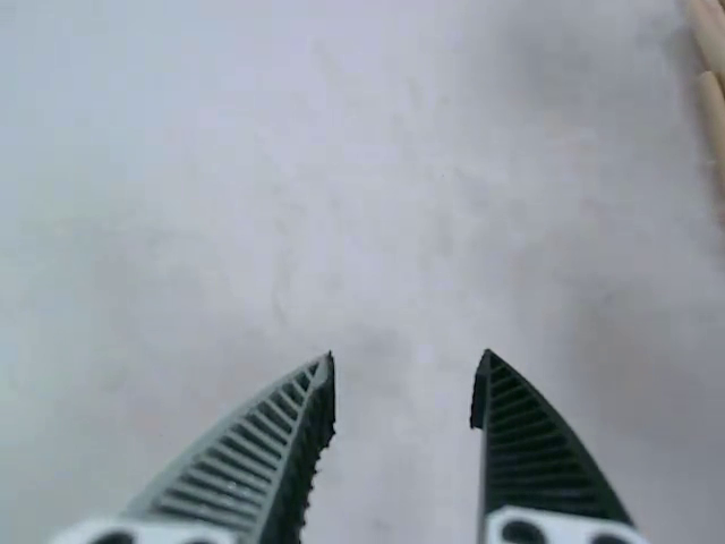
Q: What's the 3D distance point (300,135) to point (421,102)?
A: 4.5 cm.
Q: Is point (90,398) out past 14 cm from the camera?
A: Yes.
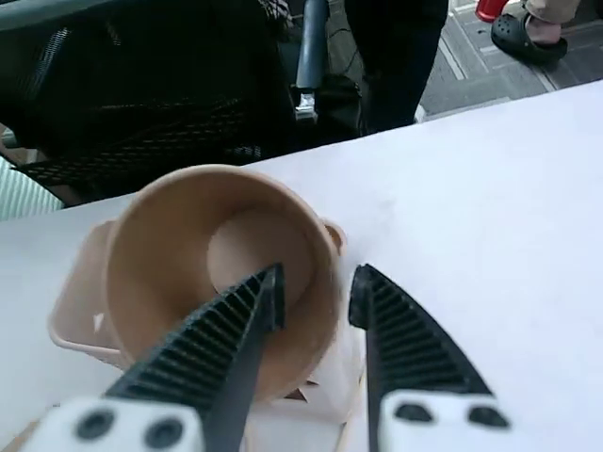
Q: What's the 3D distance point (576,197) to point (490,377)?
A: 18.2 cm.
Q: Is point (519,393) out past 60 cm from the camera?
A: No.
